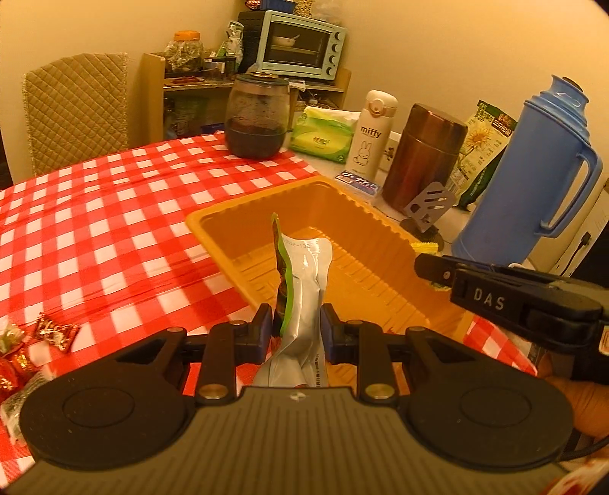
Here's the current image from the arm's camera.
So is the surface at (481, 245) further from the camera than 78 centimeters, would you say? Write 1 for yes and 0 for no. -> 0
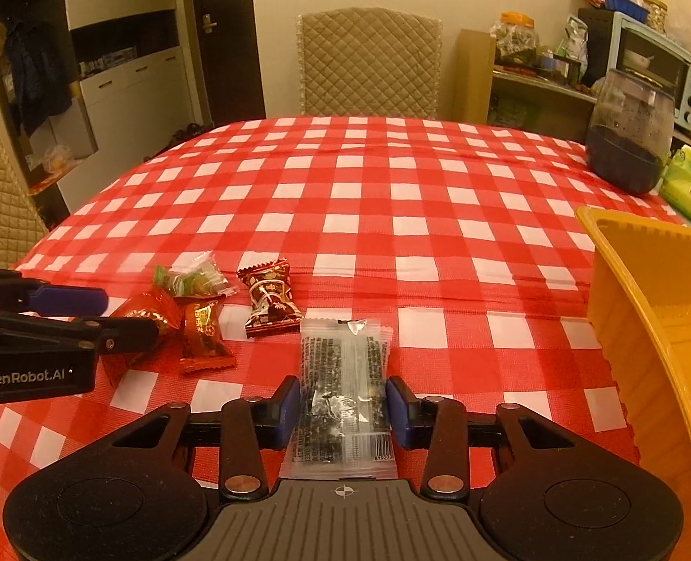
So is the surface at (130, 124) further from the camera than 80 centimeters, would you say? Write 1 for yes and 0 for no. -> 1
